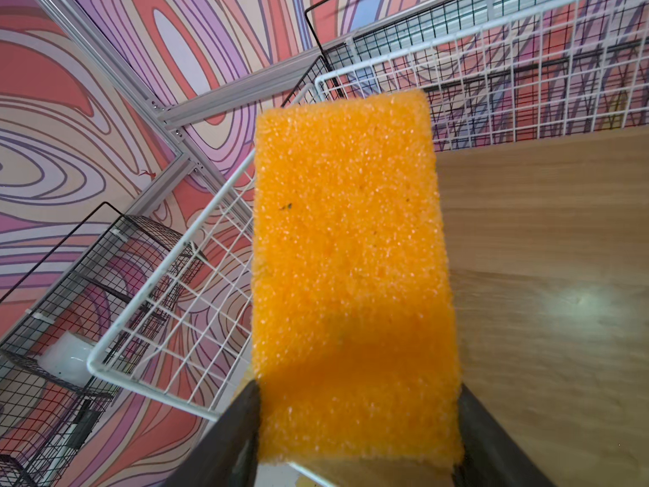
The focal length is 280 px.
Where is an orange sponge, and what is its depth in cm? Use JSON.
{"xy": [345, 225], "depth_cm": 9.8}
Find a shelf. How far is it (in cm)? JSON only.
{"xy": [618, 265], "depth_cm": 11.4}
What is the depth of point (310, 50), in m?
0.374
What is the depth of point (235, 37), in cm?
43.9
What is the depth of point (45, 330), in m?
0.445
